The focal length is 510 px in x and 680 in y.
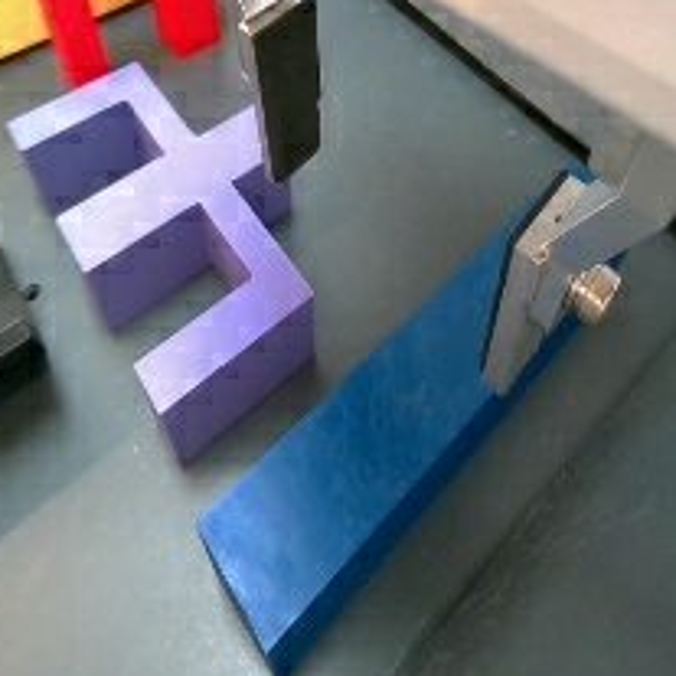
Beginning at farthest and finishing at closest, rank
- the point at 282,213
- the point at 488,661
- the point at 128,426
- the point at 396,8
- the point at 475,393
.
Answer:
the point at 396,8, the point at 282,213, the point at 128,426, the point at 475,393, the point at 488,661

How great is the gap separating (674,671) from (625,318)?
5.83 inches

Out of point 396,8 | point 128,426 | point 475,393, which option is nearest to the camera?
point 475,393

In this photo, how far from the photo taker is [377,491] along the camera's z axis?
0.515 feet

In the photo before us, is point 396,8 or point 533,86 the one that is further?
point 396,8

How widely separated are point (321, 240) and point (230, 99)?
0.348ft

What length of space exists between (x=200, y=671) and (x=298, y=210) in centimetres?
16.8

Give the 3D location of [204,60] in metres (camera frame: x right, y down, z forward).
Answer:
(-0.085, -0.133, 0.331)

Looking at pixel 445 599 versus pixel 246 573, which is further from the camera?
pixel 445 599

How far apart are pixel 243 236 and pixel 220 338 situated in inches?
1.59

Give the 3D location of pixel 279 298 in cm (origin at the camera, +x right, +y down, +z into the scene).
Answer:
(-2.3, -1.1, 20.2)

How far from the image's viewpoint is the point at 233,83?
0.320m

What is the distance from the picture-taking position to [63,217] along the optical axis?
220mm

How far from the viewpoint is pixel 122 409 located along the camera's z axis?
0.213m

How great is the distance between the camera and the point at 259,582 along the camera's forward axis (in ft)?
0.474

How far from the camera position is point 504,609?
0.513 ft

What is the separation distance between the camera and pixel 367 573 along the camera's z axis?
0.572ft

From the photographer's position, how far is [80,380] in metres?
0.219

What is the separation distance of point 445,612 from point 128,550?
0.378 feet

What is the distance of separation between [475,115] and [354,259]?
0.118 metres

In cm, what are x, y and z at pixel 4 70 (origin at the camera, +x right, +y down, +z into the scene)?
(-20.5, -12.4, 32.2)

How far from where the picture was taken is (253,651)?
0.559 ft

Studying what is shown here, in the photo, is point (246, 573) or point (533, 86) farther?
point (533, 86)
